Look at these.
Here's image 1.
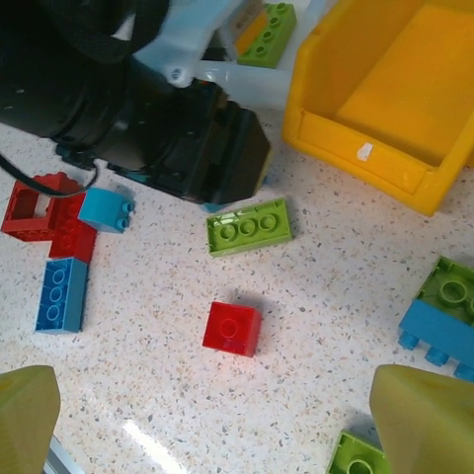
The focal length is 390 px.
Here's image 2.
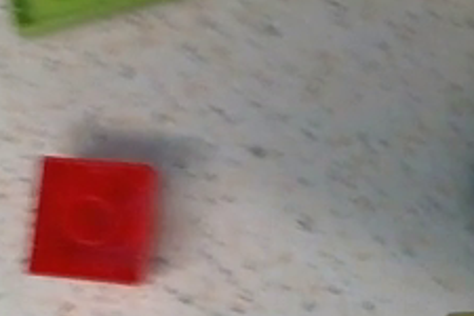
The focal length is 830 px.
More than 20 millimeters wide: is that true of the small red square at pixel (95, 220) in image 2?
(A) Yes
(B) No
(A) Yes
